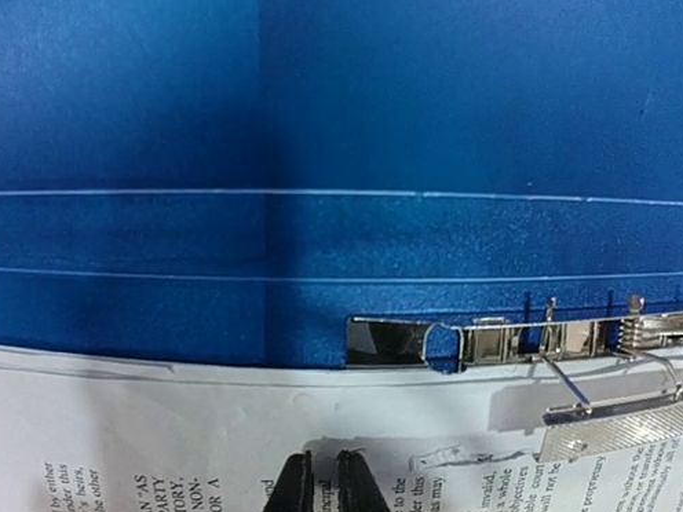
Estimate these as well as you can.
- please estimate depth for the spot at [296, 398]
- 9.7 centimetres
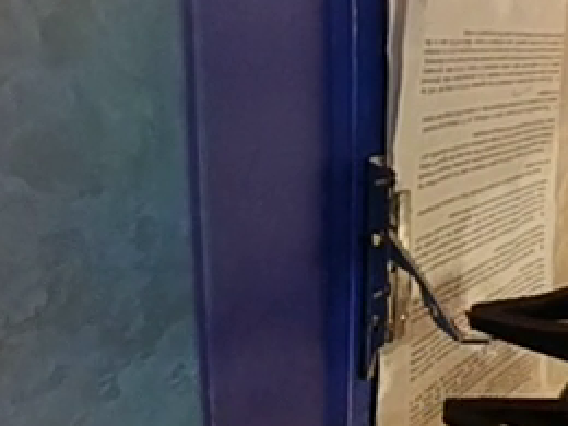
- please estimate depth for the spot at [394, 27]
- 30.0 centimetres
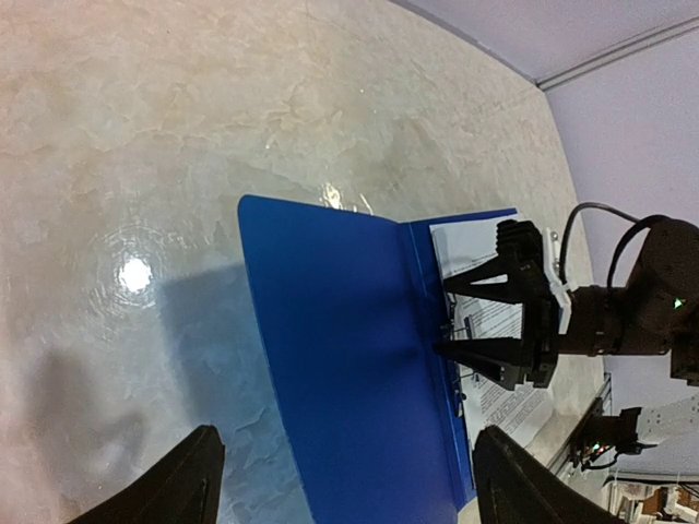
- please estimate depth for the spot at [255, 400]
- 23.0 centimetres
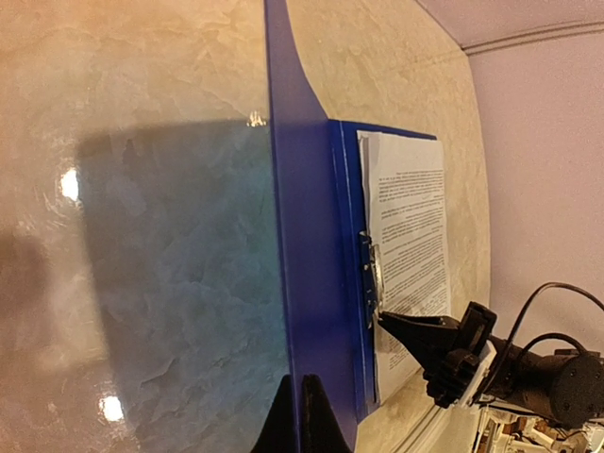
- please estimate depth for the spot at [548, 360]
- 20.5 centimetres
